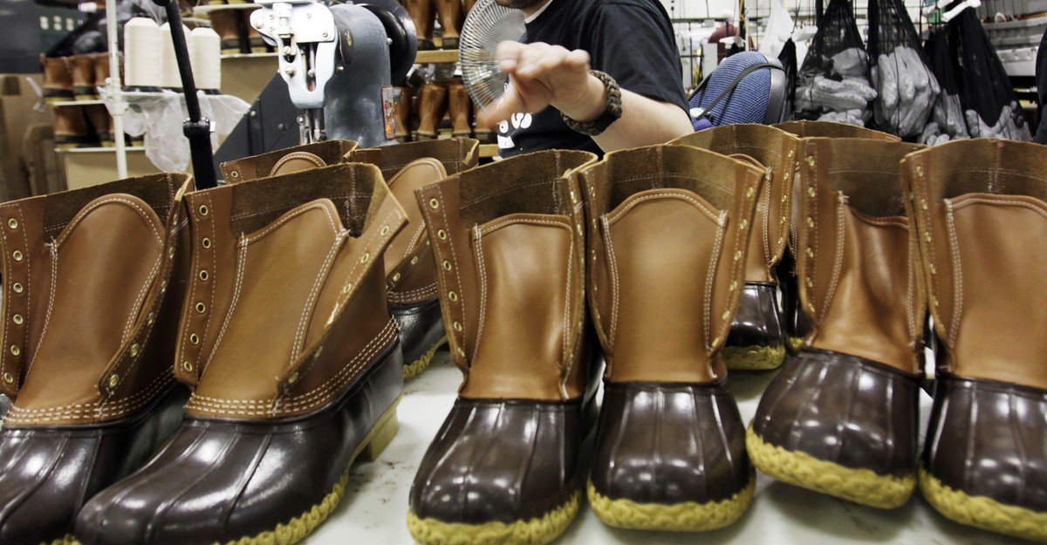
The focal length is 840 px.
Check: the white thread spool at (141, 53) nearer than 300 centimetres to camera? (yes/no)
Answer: Yes.
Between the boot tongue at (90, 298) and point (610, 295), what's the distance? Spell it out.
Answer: Thirty-six centimetres.
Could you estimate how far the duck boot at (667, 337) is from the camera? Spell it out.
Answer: Fifty-seven centimetres.
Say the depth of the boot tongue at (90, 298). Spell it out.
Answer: Fifty-nine centimetres.
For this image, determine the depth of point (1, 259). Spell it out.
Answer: Fifty-eight centimetres.
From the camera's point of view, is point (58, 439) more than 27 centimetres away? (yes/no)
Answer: Yes.
